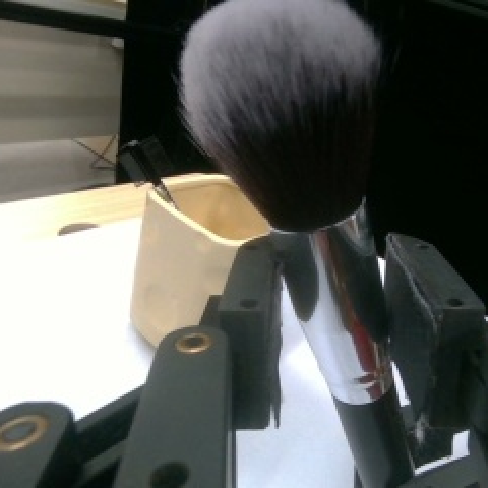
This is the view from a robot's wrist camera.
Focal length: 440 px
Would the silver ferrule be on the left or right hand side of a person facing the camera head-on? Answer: left
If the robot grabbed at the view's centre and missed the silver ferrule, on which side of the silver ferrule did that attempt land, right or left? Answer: left
